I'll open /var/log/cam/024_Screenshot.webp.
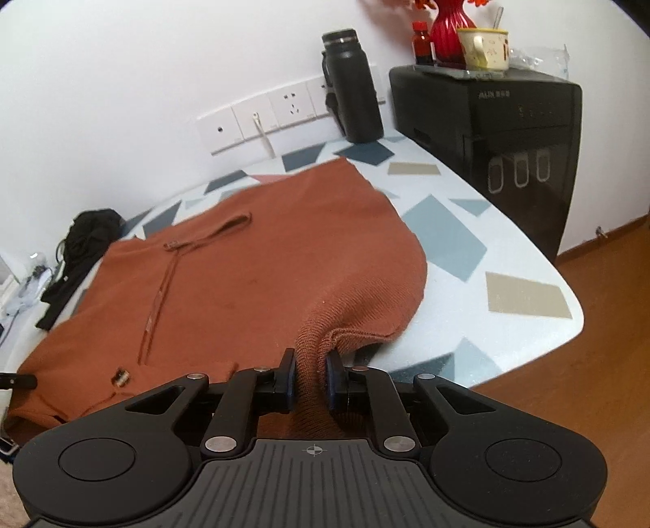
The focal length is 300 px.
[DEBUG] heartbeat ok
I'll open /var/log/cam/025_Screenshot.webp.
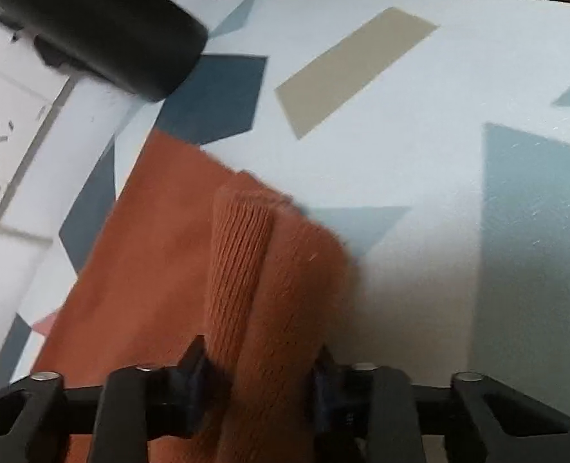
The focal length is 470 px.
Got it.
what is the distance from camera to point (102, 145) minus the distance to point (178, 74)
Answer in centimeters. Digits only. 8.3
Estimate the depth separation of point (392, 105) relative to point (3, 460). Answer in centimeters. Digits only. 14.5
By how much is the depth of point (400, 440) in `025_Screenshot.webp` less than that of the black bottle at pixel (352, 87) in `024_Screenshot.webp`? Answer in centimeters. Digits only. 44.9
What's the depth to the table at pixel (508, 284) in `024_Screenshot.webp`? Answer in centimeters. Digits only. 25.3
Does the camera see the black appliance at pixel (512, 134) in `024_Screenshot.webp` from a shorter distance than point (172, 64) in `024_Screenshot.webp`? Yes
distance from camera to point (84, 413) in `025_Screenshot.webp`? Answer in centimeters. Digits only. 8.6
